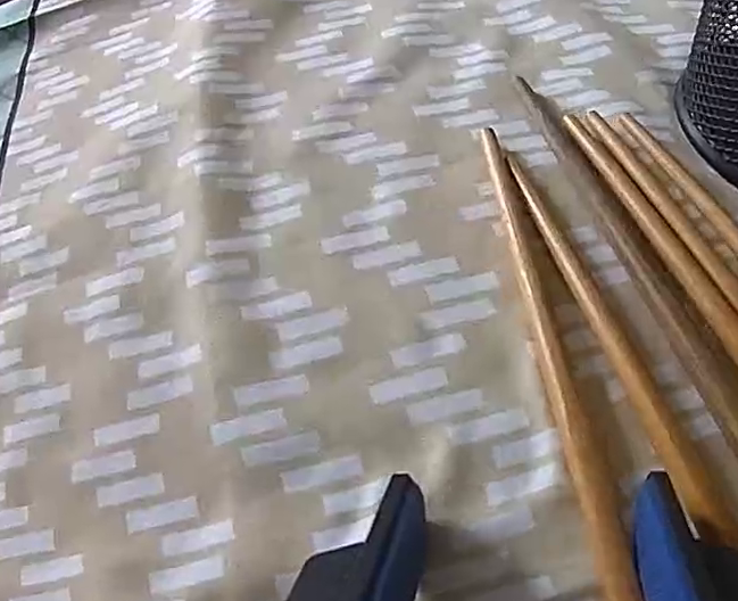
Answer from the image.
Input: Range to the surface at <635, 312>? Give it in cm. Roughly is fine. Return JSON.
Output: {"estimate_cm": 15}
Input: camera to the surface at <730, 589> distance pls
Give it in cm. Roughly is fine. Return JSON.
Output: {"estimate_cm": 8}
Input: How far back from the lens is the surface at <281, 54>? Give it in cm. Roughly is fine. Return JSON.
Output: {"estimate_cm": 22}
